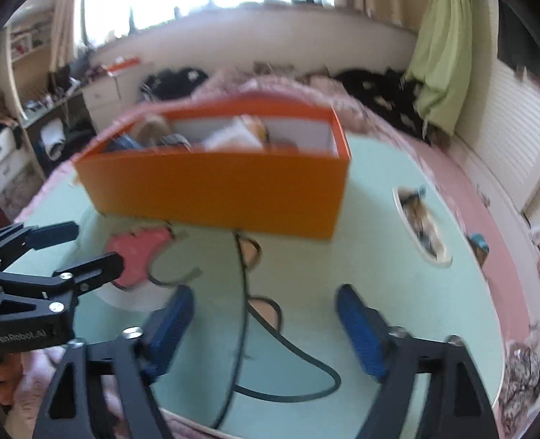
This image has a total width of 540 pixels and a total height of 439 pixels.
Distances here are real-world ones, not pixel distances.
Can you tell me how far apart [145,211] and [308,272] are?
0.484 feet

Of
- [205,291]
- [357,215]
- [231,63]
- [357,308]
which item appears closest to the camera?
[357,308]

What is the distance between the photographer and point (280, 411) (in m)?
0.074

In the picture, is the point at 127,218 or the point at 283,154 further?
the point at 127,218

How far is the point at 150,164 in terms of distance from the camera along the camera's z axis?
0.440 ft

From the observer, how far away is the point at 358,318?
0.083 m

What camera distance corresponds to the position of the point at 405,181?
0.744ft

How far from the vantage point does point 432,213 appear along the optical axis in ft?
0.614

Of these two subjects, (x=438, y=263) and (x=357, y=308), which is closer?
(x=357, y=308)

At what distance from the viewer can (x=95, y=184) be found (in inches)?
6.12

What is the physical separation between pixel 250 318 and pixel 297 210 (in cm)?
7.4

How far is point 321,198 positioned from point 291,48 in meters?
1.145

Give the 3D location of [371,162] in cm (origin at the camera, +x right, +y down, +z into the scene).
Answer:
(13.2, -7.4, 25.3)

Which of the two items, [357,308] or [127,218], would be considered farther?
[127,218]

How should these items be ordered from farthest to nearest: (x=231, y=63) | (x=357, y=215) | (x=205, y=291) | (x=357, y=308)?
1. (x=231, y=63)
2. (x=357, y=215)
3. (x=205, y=291)
4. (x=357, y=308)

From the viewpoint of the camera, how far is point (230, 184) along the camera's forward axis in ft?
0.449

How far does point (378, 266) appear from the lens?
5.64 inches

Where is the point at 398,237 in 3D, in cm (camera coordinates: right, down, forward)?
(11.2, 1.4, 16.4)

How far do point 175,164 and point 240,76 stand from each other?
3.698 feet

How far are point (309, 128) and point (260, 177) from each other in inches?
5.64

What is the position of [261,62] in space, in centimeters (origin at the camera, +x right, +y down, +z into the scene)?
(-4.3, -83.7, 93.7)

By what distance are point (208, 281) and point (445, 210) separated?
0.256 meters

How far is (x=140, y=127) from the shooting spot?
19.8cm
